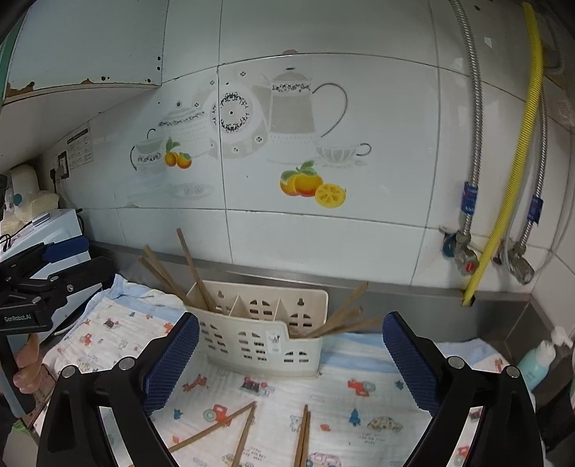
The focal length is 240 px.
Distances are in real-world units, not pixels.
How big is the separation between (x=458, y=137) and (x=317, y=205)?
0.809 ft

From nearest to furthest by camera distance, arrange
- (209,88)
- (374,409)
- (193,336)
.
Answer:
(193,336) < (374,409) < (209,88)

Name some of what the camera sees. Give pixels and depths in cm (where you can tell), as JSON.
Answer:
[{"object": "cream slotted utensil holder", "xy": [265, 333], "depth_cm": 27.9}, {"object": "teal bottle", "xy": [537, 366]}]

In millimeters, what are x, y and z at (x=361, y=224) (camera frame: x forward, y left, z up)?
(349, -114, 15)

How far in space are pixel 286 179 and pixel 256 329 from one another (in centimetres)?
21.9

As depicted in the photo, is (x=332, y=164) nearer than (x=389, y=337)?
No

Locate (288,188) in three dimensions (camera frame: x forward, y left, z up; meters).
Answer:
(0.356, -0.002, 0.069)

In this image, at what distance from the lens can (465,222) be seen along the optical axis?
0.268m

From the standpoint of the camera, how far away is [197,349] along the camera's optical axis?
0.374m

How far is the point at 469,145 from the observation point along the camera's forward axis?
0.251 metres

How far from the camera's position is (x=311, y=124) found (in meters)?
0.309

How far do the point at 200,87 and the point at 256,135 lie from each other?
5.34 inches

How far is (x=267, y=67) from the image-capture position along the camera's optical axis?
28.6 centimetres

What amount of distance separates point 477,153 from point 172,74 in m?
0.495

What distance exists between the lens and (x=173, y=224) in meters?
0.445

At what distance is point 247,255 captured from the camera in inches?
16.86

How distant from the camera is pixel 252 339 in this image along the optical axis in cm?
28.9

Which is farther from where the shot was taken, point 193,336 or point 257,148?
point 257,148
